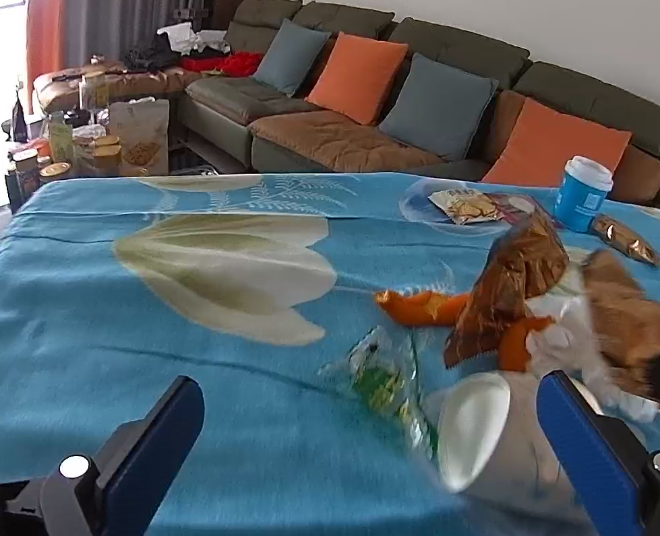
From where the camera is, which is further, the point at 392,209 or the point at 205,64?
the point at 205,64

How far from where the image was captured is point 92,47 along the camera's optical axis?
2.615m

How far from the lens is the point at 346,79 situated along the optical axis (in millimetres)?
1753

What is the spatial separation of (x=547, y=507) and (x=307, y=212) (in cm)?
27.2

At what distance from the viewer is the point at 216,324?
0.729ft

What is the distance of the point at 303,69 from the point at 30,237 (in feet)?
6.381

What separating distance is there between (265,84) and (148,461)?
7.367ft

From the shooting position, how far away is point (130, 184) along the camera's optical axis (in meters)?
0.334

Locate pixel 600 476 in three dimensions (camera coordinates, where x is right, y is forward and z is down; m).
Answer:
(0.056, 0.065, 0.045)

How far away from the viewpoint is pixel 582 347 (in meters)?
0.207

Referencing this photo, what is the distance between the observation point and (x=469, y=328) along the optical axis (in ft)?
0.696

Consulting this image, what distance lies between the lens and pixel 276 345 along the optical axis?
0.217m

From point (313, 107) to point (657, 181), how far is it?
58.59 inches

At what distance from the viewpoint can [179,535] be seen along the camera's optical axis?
0.412 ft

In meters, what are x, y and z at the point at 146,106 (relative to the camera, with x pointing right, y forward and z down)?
(-0.465, 0.908, -0.397)

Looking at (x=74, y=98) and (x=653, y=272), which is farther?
(x=74, y=98)

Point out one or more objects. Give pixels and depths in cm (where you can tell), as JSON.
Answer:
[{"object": "small gold packet", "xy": [625, 240], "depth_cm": 37.6}, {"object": "blue tablecloth", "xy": [164, 365], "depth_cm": 19.3}, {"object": "green clear wrapper", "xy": [386, 378]}, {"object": "blue lidded cup", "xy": [582, 193], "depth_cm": 38.0}, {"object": "sofa", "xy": [433, 95], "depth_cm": 148.5}, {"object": "white paper cup", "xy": [477, 432], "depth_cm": 15.1}]
